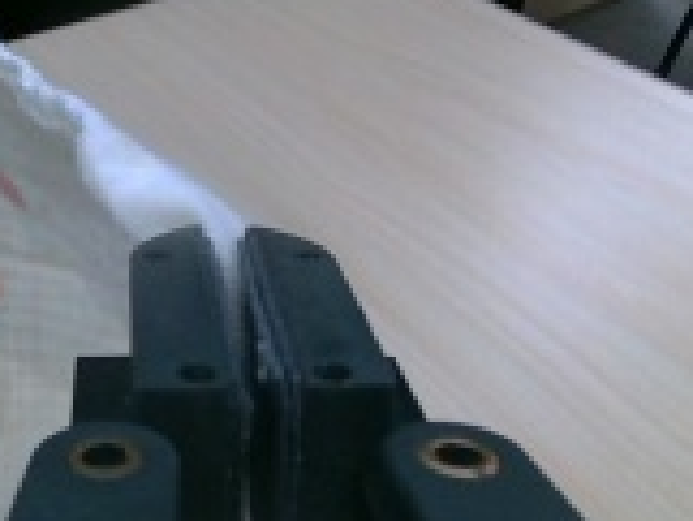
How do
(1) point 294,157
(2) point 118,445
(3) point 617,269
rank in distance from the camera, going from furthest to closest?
(1) point 294,157, (3) point 617,269, (2) point 118,445

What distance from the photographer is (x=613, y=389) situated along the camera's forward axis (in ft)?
1.344

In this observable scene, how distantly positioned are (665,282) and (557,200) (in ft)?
0.236

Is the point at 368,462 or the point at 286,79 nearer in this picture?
the point at 368,462

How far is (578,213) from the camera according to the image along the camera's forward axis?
506mm

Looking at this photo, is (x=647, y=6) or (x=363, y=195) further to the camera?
(x=647, y=6)

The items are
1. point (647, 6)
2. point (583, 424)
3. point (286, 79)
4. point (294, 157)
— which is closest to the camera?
point (583, 424)

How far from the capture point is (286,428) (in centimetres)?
7.9

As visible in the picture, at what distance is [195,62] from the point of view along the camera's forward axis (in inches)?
24.36

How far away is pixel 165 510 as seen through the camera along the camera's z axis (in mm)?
62

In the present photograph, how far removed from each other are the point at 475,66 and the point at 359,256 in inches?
8.51

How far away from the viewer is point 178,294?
0.089 meters

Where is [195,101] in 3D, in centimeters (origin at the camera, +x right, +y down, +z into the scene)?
(-9.4, -9.9, 57.7)

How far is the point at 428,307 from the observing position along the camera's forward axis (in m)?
0.439

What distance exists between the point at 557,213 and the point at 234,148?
175mm

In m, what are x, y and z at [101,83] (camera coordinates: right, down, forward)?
(-0.159, -0.116, 0.593)

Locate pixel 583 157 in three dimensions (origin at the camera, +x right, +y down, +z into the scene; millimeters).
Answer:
(124, -57, 548)

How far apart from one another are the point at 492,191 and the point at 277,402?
44.6 cm

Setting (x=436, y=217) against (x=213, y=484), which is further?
(x=436, y=217)

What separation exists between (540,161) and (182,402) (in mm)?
486

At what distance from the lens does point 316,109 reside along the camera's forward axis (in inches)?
22.71

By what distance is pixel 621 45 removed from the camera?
2.191 metres

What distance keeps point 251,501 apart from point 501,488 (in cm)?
2.7
